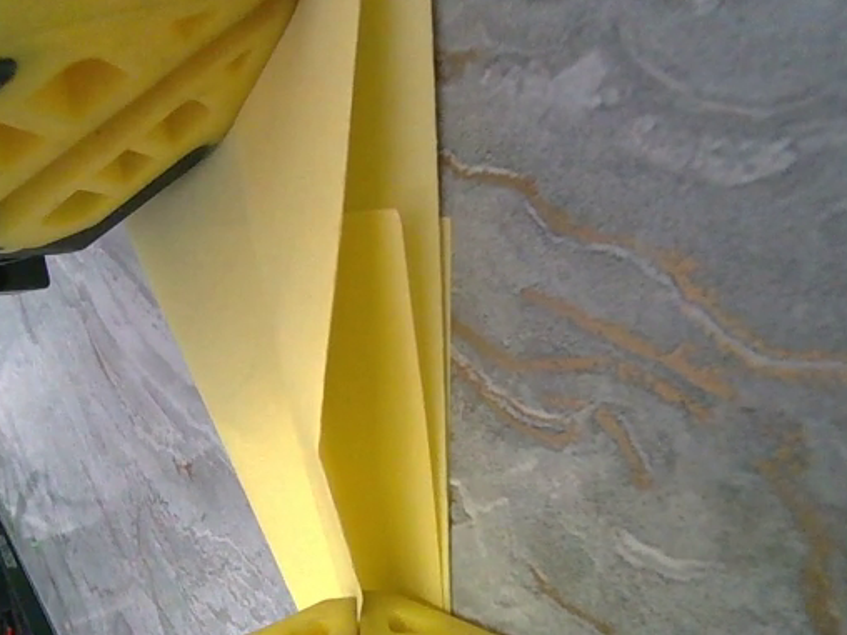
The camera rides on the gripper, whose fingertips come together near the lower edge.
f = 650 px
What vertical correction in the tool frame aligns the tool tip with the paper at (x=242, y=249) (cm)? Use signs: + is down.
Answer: -4.5
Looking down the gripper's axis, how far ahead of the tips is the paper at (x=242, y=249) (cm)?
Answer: 4.2
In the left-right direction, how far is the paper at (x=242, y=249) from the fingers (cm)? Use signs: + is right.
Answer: -2.0
